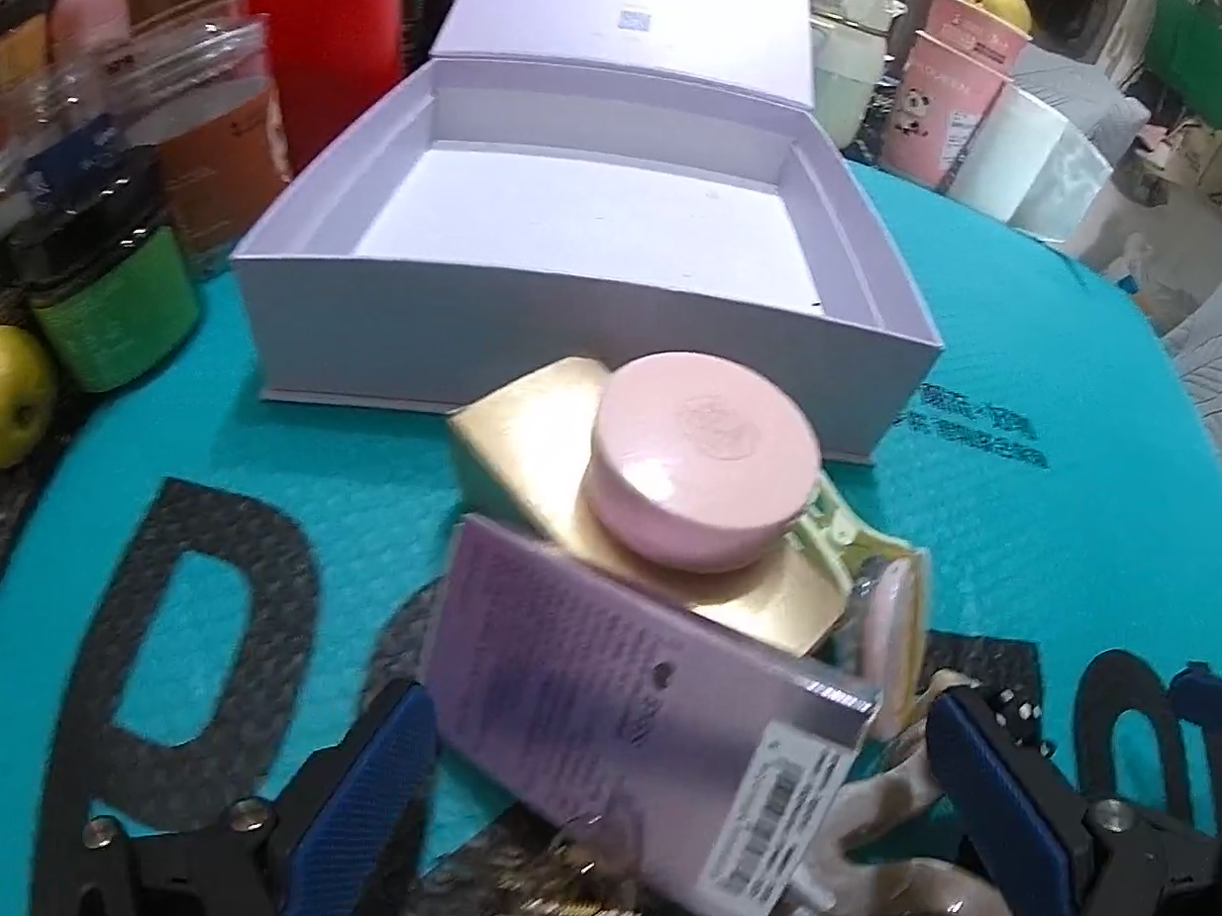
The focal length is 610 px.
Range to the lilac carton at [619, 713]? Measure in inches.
~4.1 in
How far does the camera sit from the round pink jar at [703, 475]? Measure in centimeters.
~11.9 cm
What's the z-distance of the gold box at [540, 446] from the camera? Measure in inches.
~5.6 in
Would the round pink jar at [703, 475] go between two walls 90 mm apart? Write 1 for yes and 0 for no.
1
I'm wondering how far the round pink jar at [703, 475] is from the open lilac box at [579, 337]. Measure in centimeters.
~7.2 cm
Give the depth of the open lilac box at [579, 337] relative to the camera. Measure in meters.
~0.168 m
